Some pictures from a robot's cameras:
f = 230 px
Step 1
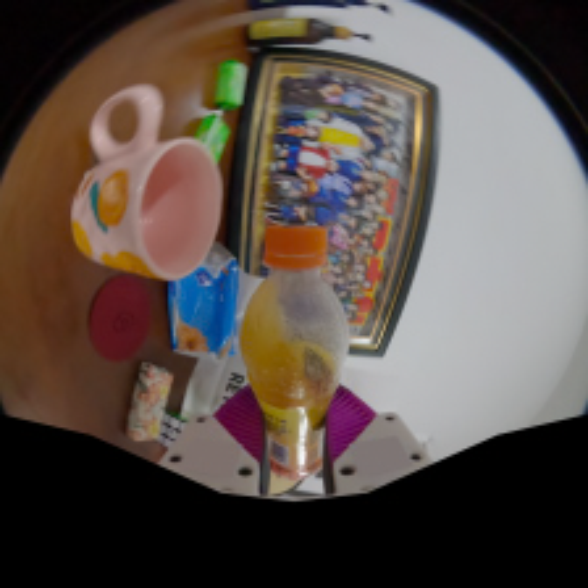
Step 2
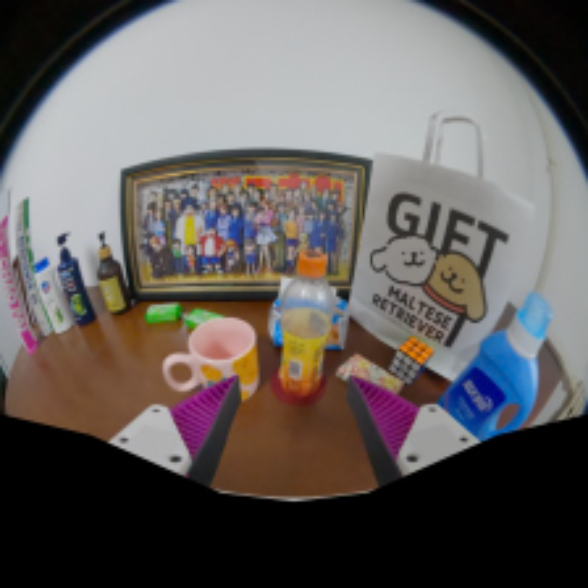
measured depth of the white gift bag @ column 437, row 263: 32.1 centimeters
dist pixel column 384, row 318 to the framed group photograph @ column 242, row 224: 36.5 centimeters
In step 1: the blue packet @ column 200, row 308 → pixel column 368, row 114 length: 41.0 centimeters
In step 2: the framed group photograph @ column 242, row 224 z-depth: 49.0 centimeters
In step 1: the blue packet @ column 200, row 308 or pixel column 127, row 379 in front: Pixel column 127, row 379
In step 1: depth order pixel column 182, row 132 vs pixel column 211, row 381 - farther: Pixel column 211, row 381
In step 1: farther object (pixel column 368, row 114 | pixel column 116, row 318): Pixel column 368, row 114
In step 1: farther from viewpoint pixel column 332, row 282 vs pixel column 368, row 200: Pixel column 332, row 282
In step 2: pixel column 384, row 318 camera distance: 43.2 centimeters
